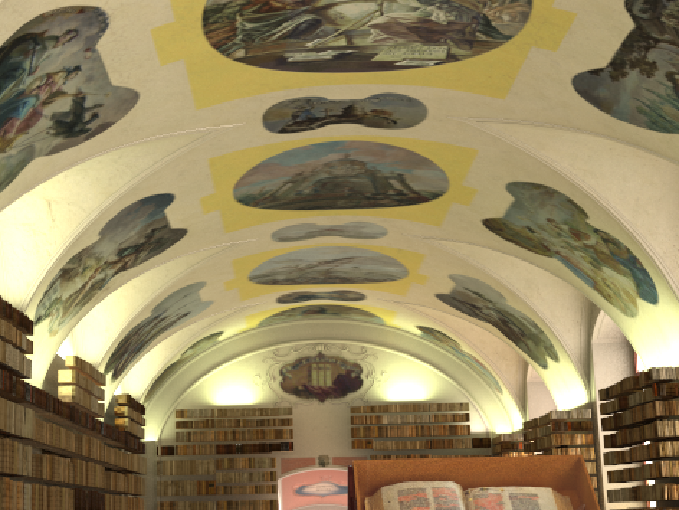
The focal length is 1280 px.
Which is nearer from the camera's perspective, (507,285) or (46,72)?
(46,72)

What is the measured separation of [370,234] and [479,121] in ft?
27.2

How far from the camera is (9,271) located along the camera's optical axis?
19990mm

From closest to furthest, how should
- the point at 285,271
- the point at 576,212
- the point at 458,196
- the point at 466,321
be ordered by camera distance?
the point at 576,212, the point at 458,196, the point at 285,271, the point at 466,321

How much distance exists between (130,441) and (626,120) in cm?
1851

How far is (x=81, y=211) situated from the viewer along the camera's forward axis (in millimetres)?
19566

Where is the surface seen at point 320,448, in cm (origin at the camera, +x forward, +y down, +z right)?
(3732, 564, -58)

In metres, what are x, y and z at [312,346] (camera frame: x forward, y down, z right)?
(37.90, 2.70, -0.80)

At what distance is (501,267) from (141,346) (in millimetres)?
9137

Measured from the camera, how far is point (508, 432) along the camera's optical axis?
123 feet

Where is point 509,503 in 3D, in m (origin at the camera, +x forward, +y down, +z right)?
(6.74, 1.29, 0.88)

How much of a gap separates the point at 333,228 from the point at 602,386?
6855 millimetres

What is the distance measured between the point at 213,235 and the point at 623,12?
40.4ft

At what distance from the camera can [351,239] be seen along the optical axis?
27.4m

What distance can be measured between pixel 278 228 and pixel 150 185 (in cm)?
621

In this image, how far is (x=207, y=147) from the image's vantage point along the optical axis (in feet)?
63.3

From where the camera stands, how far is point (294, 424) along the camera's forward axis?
3743 centimetres

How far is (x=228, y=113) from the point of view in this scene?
59.0 ft

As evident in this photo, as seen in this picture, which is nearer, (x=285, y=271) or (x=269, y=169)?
(x=269, y=169)

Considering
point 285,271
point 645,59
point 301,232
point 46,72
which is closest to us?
point 46,72

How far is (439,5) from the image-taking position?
1489 centimetres

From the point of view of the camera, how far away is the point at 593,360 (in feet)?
92.1
